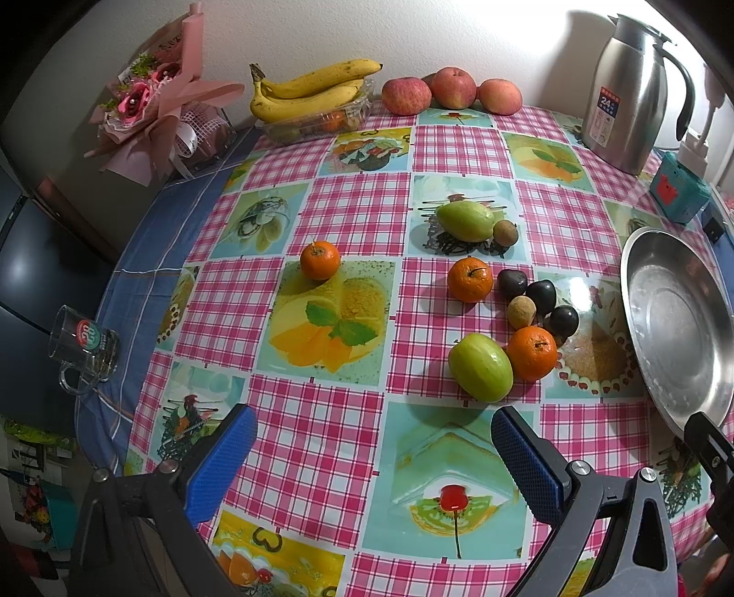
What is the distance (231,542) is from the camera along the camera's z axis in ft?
0.564

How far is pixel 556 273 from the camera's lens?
0.722ft

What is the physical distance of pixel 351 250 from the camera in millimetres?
270

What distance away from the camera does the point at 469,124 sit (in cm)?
32.6

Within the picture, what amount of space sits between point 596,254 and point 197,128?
0.590 m

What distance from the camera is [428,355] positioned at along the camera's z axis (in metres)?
0.217

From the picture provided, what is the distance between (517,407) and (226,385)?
25.5 cm

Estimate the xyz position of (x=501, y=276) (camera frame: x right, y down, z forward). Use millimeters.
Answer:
(107, -39, 214)

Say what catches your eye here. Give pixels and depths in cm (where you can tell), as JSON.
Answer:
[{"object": "brown fruit", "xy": [522, 312], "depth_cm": 19.4}, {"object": "checked tablecloth", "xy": [321, 413], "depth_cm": 21.3}, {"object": "steel thermos", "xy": [636, 92]}, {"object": "glass mug", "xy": [85, 349]}]

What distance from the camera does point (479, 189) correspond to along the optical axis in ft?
0.894

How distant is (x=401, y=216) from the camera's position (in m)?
0.276

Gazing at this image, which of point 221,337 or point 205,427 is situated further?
point 221,337

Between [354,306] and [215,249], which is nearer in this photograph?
[354,306]

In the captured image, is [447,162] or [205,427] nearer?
[205,427]

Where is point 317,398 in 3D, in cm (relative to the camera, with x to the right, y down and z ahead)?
(-4.4, 6.1, 21.9)

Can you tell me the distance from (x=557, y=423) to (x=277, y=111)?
516 millimetres

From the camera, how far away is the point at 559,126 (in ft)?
1.013

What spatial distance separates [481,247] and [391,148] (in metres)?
0.194
